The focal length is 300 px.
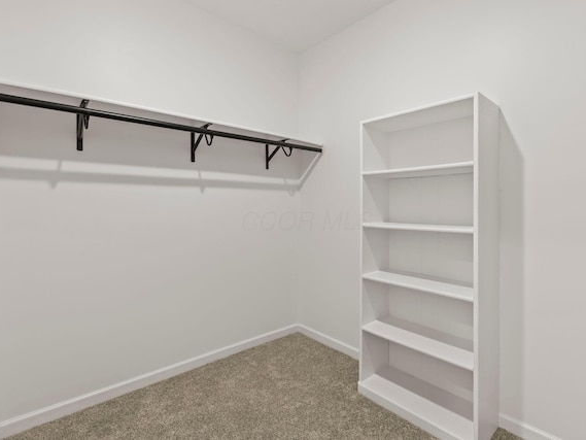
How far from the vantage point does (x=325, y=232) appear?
265cm

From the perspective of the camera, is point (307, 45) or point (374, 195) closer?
point (374, 195)

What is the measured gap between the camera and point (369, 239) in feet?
6.61

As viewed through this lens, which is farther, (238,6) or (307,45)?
(307,45)

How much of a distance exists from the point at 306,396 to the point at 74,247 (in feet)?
5.37

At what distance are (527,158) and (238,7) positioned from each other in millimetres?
2144

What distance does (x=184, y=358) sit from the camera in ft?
7.33

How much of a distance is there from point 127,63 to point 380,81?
169 centimetres

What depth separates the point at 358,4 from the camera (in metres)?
2.15

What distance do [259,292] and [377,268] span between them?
1.07 metres

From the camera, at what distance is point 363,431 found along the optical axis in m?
1.60

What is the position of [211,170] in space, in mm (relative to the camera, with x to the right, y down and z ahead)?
(-610, -374, 2335)

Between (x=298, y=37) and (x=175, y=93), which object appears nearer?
(x=175, y=93)

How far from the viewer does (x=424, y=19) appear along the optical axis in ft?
6.34

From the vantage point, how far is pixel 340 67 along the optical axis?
249 centimetres

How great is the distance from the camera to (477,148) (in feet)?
4.65

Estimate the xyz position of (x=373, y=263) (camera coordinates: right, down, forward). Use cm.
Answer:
(55, 29, 205)

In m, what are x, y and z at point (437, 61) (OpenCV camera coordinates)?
(0.91, -1.00, 1.88)

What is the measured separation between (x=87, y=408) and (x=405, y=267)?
2.13 m

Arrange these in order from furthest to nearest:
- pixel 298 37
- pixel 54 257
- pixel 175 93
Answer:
pixel 298 37 > pixel 175 93 > pixel 54 257

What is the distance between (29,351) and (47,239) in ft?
1.97

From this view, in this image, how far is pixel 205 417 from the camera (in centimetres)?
173

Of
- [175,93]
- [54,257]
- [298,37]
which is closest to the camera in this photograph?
[54,257]
